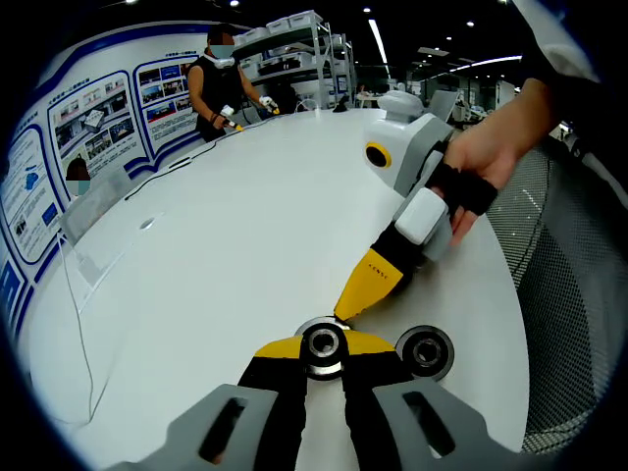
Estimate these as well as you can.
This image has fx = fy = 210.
Estimate how far the spot at pixel 286,264 lies from the spot at pixel 286,186 in the physical scene. Tell me briefly. Answer: Around 17.9 centimeters.
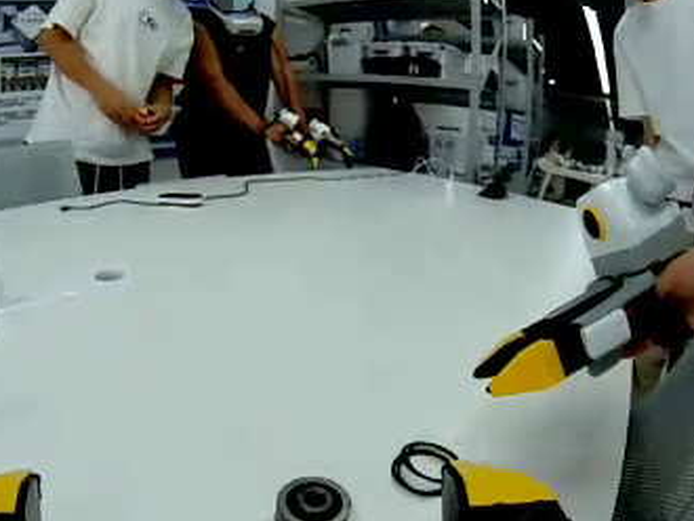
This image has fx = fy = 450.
Estimate how far the spot at pixel 573,461 lies from the spot at pixel 150,412 in the physical scene. Tell me briefly. Answer: Around 33.3 centimeters.
